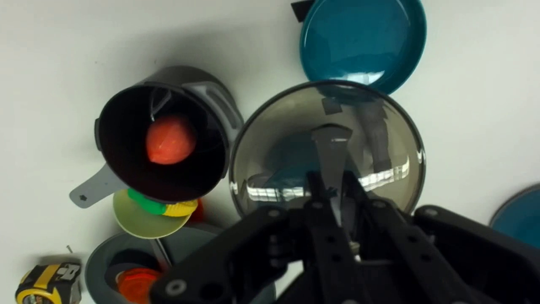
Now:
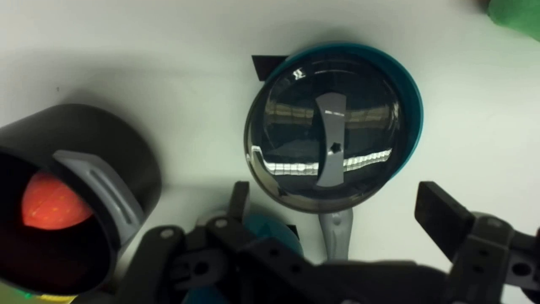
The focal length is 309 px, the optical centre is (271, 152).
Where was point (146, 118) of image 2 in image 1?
[219, 71]
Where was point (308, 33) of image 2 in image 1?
out of view
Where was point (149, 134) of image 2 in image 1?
[223, 83]
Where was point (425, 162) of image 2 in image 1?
[435, 62]
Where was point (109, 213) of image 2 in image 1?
[221, 121]
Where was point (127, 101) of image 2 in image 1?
[205, 60]
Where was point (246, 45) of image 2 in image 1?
out of view
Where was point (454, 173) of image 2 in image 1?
[459, 66]
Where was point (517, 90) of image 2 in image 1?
out of view
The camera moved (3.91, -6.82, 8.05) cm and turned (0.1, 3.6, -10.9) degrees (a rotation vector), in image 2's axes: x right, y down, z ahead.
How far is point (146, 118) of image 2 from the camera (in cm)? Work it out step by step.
Same point in image 1: (219, 71)
Lens distortion: small
Corrected for the turn = (219, 71) rotated by (-0.1, -3.6, 10.9) degrees = (215, 60)
Shift in x = 215 - 146 = 69 px
Pixels from centre = 215 - 271 = -56 px
Depth = (focal length * move right - pixels from centre * move ahead) / shift = (309 * 3.91 - (-56) * 8.05) / 69 = (1208.19 - (-450.8)) / 69 = 1658.99 / 69 = 24.0 cm
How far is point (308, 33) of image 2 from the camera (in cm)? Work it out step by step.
Same point in image 1: out of view, so can't triangulate
Depth ≈ 20.2 cm
